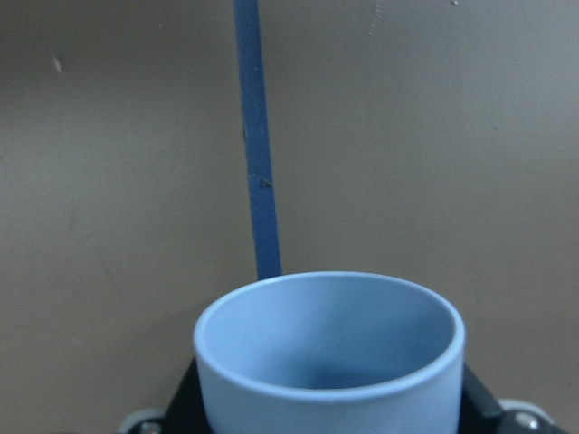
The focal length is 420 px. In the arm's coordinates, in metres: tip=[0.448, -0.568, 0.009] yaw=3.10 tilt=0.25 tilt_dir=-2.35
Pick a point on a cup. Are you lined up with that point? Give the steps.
Cup: pixel (324, 352)
Spot straight below the gripper: (322, 368)
Offset right in the picture ≈ 0.001 m
Offset up in the picture ≈ 0.007 m
Picture right, in the arm's axes = (cos(yaw), sin(yaw)) = (cos(3.10), sin(3.10)) = (-0.999, 0.042)
Picture up, in the arm's axes = (-sin(yaw), cos(yaw)) = (-0.042, -0.999)
Move = offset right × picture right + offset up × picture up = 0.001 × (-0.999, 0.042) + 0.007 × (-0.042, -0.999) = (-0.001, -0.007) m
New position = tip + move = (0.448, -0.568) + (-0.001, -0.007) = (0.447, -0.575) m
Distance to move = √((-0.001)² + (-0.007)²) = 0.007 m
Lined up (within 0.02 m)? 0.007 < 0.02, so yes
